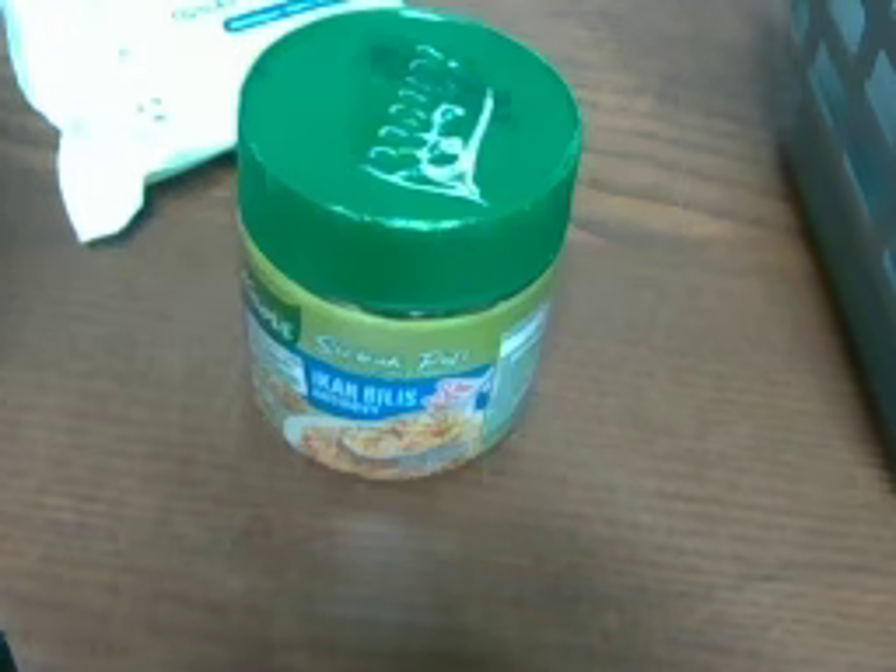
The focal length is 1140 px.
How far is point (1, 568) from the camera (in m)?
0.227
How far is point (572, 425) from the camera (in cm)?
27.6
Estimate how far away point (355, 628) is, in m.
0.232
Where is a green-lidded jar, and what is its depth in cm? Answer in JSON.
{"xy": [407, 113], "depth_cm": 21.5}
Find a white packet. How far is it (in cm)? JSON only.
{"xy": [134, 43], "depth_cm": 28.8}
